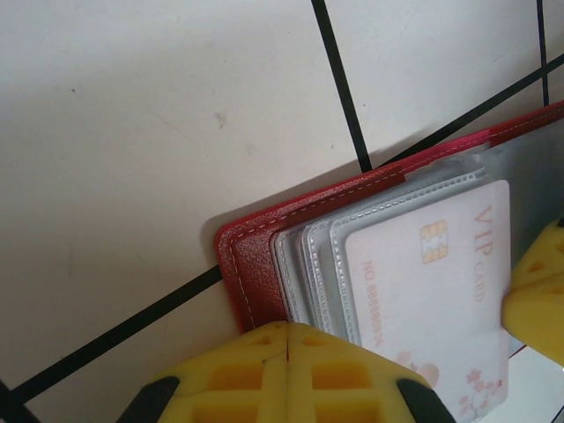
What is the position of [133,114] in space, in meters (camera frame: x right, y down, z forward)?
(-0.030, -0.020, 0.070)

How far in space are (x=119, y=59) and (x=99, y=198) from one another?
27 mm

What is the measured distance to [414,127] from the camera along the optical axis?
0.356ft

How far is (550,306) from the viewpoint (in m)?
0.10

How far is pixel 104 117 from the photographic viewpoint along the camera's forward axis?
67 millimetres

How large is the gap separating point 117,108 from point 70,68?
1.0cm

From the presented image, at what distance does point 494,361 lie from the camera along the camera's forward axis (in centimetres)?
12.0

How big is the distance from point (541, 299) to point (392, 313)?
0.05 m

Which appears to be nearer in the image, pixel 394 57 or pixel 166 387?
pixel 166 387

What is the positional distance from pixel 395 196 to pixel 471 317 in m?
0.05

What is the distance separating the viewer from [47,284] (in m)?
0.07

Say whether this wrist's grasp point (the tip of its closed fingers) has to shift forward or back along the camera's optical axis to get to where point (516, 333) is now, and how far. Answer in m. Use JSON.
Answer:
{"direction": "forward", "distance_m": 0.019}

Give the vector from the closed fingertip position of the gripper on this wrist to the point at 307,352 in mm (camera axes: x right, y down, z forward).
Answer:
(4, -5, -19)

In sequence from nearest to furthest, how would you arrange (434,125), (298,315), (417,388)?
(417,388) → (298,315) → (434,125)

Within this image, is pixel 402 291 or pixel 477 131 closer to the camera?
pixel 402 291

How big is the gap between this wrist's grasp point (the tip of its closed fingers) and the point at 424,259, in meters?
0.04

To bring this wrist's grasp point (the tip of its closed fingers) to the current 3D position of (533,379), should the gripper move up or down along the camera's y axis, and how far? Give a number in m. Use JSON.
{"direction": "down", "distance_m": 0.054}

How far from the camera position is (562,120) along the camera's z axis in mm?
138

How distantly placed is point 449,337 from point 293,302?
0.06 m

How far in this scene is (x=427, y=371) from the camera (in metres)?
0.11

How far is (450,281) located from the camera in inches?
4.01

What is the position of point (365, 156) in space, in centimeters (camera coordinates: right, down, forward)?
(2.5, -1.7, 10.1)

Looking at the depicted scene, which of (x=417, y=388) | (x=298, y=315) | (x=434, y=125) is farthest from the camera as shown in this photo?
(x=434, y=125)

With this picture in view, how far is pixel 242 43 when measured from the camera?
78mm

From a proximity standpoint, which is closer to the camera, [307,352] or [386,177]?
[307,352]

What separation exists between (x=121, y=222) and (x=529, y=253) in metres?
0.13

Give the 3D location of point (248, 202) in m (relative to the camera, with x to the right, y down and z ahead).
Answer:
(-0.008, -0.003, 0.085)
